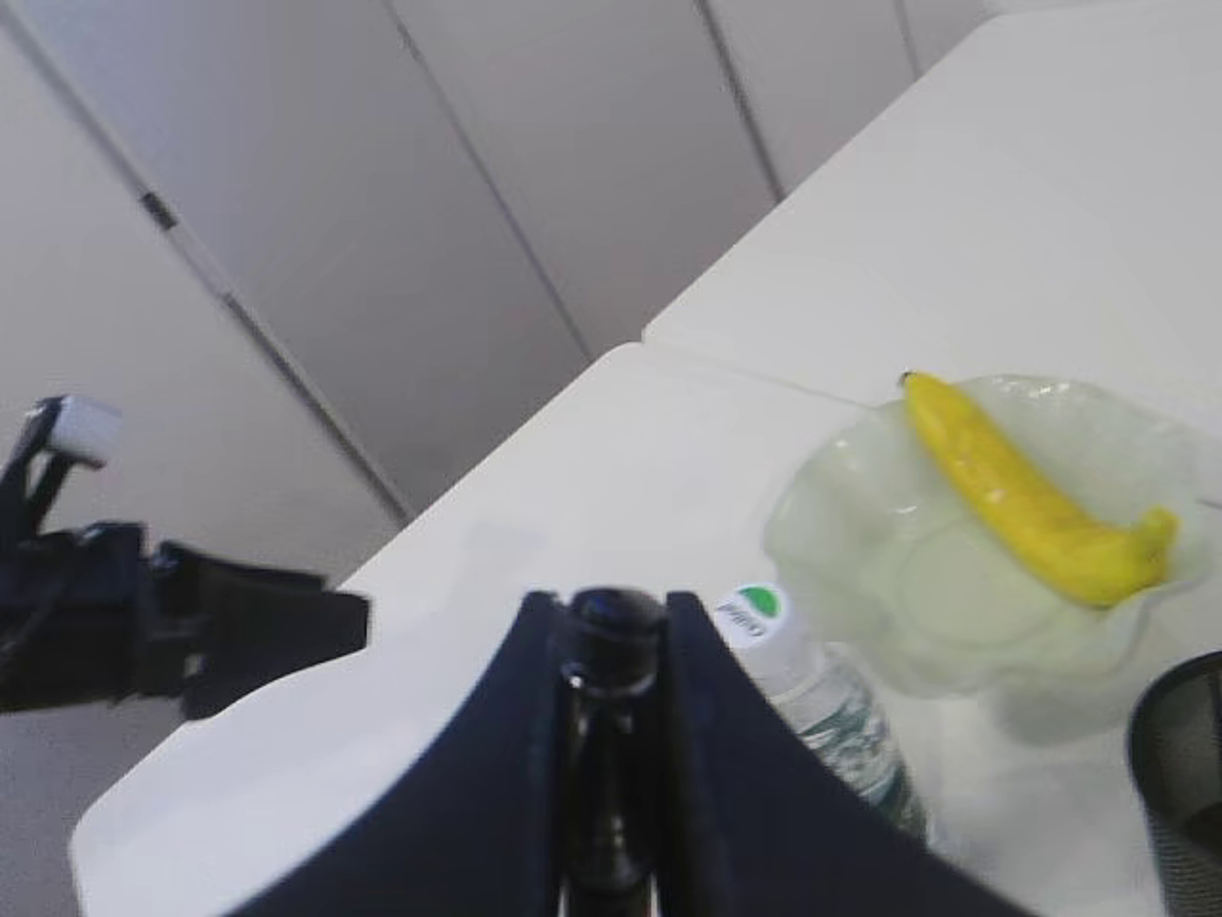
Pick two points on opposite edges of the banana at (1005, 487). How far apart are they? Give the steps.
Real span ≈ 16.3 cm
Opposite edges: (915, 435), (1162, 580)
Apparent span = √((1162 - 915)² + (580 - 435)²) = 286 px
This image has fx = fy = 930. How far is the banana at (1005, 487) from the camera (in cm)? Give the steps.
Depth = focal length × real span / apparent span = 930 × 16.3 / 286 = 53.0 cm
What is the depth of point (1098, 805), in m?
0.41
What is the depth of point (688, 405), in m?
0.80
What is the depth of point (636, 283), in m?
1.64
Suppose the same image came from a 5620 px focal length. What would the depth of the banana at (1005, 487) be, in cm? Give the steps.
Depth = focal length × real span / apparent span = 5620 × 16.3 / 286 = 320.3 cm
